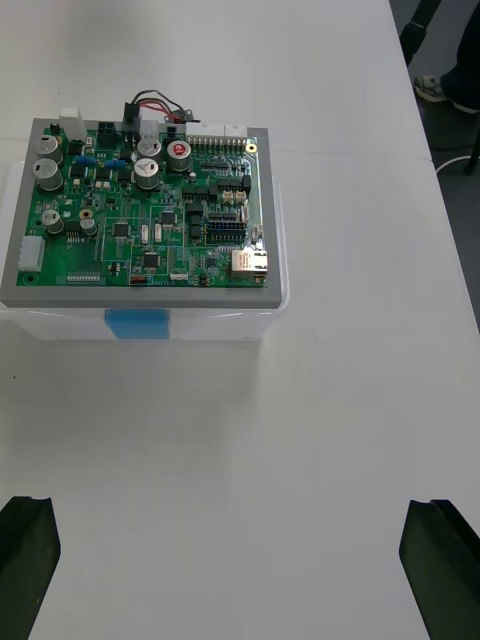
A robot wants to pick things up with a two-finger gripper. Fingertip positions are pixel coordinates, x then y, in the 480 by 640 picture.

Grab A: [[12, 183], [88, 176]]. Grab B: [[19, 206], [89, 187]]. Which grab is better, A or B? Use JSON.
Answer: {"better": "A", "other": "slips"}

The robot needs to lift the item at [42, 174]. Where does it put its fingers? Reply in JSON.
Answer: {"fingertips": [[12, 190], [86, 166]]}

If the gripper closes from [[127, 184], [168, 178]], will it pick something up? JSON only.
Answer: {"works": true}

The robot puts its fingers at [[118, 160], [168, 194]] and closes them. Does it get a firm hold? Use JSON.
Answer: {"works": true}

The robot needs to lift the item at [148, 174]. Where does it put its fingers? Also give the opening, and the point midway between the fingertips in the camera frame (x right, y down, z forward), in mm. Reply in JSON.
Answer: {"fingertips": [[150, 131], [159, 206]], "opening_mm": 71, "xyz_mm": [-61, -118, 301]}

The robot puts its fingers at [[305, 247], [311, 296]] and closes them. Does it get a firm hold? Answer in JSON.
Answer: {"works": false, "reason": "misses"}

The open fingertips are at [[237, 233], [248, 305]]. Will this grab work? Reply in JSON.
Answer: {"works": true}

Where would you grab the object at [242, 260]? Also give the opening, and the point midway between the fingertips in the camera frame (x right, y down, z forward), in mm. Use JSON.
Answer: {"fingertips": [[248, 244], [249, 293]], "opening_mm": 39, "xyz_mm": [10, -37, 278]}

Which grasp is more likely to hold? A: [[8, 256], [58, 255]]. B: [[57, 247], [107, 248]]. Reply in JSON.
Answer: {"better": "A", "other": "misses"}

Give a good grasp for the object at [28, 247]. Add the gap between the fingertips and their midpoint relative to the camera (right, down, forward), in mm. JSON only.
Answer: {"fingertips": [[7, 255], [58, 256]], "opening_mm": 34, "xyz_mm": [-138, -45, 269]}

